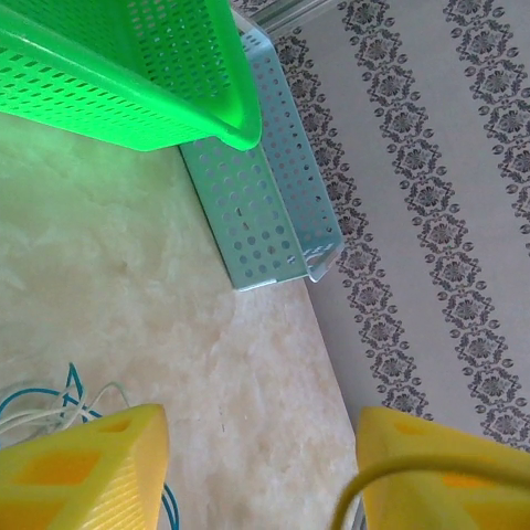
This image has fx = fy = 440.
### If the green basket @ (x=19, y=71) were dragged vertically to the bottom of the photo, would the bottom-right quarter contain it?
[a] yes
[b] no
[b]

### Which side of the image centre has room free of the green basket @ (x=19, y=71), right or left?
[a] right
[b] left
[a]

